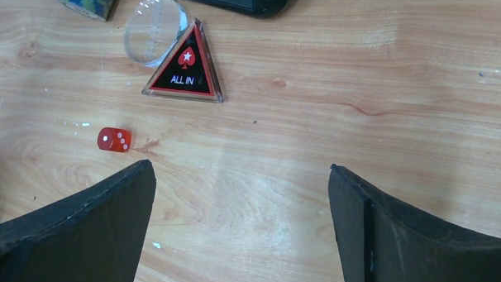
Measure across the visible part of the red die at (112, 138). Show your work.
True size: about 2.3 cm
Opposite edges: (97, 137), (129, 141)
Size in pixels = sqrt((129 - 97)^2 + (141 - 137)^2) = 32 px
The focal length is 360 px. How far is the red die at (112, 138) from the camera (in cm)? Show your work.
Depth = focal length * true size / size in pixels = 360 * 2.3 / 32 = 25.9 cm
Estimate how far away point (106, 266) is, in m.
0.101
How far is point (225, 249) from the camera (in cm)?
22.6
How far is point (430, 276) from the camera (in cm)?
6.1
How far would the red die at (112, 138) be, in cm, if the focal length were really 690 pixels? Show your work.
Depth = focal length * true size / size in pixels = 690 * 2.3 / 32 = 49.6 cm
